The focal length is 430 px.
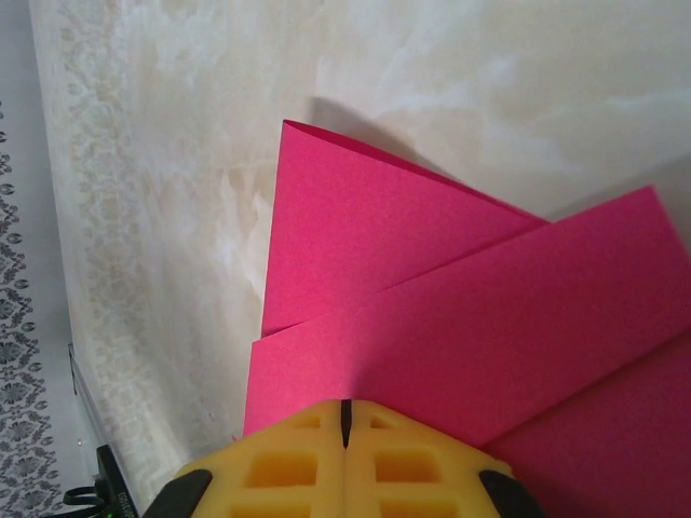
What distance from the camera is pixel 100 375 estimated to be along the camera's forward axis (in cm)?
39.5

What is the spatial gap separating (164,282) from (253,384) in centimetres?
9.6

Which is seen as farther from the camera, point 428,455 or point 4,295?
point 4,295

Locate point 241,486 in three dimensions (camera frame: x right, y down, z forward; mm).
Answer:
(-15, 32, 60)

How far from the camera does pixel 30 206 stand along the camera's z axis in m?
0.509

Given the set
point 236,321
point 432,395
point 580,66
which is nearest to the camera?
point 580,66

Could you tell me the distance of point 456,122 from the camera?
68 mm

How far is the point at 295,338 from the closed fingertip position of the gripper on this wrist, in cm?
2.5

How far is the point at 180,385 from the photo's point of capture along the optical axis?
20.3cm

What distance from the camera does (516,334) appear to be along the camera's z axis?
6.3 centimetres

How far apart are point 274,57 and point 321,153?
0.035 m

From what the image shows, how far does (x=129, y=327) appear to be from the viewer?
0.272 meters

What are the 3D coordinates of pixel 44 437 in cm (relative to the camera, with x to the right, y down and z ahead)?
(-42.6, 24.6, 59.4)

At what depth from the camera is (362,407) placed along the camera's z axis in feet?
0.281

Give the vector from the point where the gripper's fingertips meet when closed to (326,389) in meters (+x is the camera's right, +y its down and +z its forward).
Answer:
(-0.005, -0.006, 0.007)

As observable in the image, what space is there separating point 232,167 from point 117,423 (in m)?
0.330

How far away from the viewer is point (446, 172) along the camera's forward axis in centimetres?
7.1

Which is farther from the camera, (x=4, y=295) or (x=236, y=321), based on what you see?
(x=4, y=295)

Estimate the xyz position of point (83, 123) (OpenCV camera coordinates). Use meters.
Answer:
(-0.186, -0.100, 0.299)

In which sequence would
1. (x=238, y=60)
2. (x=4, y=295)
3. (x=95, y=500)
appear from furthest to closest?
1. (x=4, y=295)
2. (x=95, y=500)
3. (x=238, y=60)

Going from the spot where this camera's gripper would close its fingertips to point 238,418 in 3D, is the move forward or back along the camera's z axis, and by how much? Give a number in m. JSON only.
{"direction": "forward", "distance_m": 0.061}

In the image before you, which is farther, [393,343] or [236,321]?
[236,321]

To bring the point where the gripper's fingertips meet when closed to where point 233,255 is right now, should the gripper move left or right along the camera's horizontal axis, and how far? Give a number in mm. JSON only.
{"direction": "left", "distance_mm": 37}

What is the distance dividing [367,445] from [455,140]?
52 millimetres

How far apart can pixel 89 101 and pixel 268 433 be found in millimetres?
289

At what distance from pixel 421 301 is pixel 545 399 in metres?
0.025

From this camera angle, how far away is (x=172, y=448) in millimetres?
233
